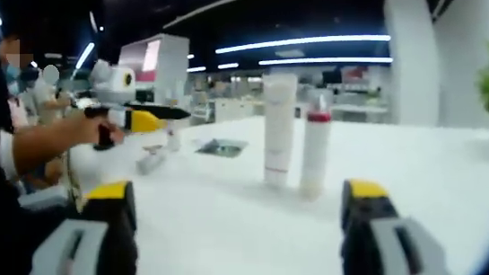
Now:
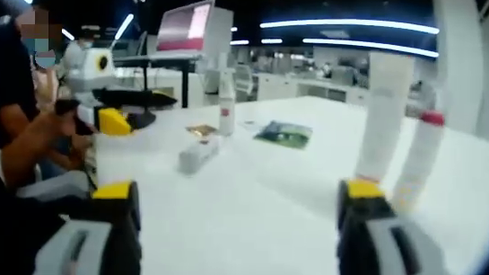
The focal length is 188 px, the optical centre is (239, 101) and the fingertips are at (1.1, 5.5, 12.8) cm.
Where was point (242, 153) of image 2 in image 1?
[186, 163]
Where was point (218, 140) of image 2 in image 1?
[164, 153]
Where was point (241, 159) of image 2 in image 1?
[185, 168]
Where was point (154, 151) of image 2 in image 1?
[118, 166]
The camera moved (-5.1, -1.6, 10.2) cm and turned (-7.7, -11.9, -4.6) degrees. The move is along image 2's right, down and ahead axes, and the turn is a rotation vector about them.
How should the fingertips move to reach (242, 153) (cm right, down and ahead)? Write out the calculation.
Same point in image 1: (186, 163)
Lens distortion: too large to triangulate
Depth ≈ 32.9 cm
Right of the camera = (x - centre x) × depth / focal length = (242 - 239) × 32.9 / 188 = 0.5 cm
Down from the camera = (y - centre y) × depth / focal length = (153 - 101) × 32.9 / 188 = 9.1 cm
From the fingertips = (right, down, depth) - fingertips = (0.5, 9.1, 32.9) - (1.1, 5.5, 12.8) = (-0.6, 3.6, 20.1) cm
Would closing now pinch that exact spot? no
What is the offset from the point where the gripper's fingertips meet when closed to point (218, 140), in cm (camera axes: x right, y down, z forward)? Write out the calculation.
Same point in image 1: (164, 153)
Lens distortion: too large to triangulate
Depth ≈ 31.6 cm
Right of the camera ≈ -3.6 cm
Down from the camera ≈ 6.7 cm
From the fingertips = (right, down, depth) - fingertips = (-3.6, 6.7, 31.6) - (1.1, 5.5, 12.8) = (-4.7, 1.2, 18.8) cm
Would closing now pinch that exact spot? no
